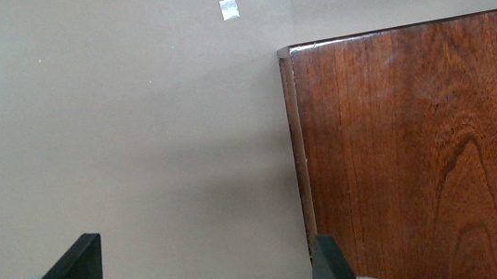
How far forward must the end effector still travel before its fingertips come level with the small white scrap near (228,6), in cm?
approx. 39.2 centimetres
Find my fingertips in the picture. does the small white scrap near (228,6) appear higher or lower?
higher
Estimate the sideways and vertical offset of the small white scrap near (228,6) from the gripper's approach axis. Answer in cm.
0.7 centimetres to the right / 18.0 centimetres up
